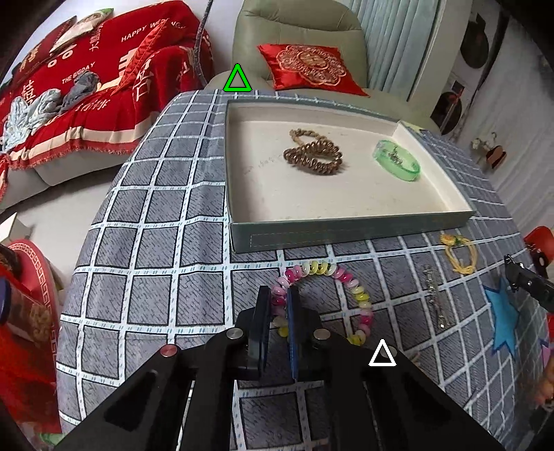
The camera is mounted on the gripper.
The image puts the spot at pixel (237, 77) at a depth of 0.576 m.
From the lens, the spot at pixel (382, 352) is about 0.064 m away.
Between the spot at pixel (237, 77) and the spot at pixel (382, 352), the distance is 0.807 m.
